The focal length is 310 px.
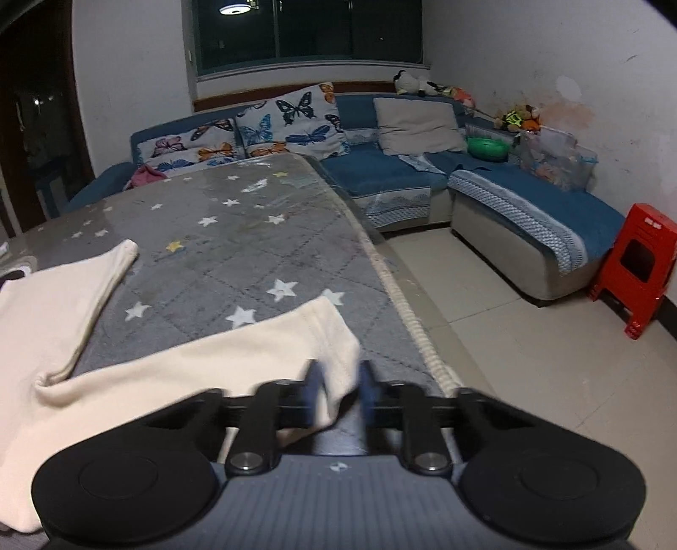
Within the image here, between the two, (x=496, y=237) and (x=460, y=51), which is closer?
(x=496, y=237)

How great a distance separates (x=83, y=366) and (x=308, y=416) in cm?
20.2

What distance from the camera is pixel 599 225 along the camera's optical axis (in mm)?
990

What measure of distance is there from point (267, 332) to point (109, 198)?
0.582 metres

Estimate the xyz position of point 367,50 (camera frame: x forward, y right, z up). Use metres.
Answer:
(2.206, 0.262, 2.185)

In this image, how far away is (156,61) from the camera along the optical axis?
51.37 inches

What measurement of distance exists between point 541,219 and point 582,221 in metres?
0.239

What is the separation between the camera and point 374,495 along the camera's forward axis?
0.148ft

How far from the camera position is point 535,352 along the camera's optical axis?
3.180 feet

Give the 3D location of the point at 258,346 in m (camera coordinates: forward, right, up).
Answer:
(0.175, -0.046, -0.031)

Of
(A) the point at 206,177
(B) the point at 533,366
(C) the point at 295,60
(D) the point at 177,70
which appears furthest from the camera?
(C) the point at 295,60

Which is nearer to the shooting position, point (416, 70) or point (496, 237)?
point (496, 237)

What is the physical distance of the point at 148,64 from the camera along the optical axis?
1.294 metres

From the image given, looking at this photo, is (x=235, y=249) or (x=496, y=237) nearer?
(x=235, y=249)

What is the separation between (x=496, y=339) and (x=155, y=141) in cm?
200.7

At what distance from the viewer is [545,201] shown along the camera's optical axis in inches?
44.98

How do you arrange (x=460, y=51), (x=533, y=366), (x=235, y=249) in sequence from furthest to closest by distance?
(x=460, y=51) → (x=533, y=366) → (x=235, y=249)

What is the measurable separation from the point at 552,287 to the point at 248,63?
265.3 centimetres

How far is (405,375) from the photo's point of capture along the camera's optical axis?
0.173 m

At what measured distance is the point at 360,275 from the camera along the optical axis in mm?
250

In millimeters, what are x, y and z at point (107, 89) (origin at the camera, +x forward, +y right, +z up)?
(1265, -1477, 1296)

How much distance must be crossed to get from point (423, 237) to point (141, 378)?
1584 millimetres

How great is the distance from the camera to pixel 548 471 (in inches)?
1.68
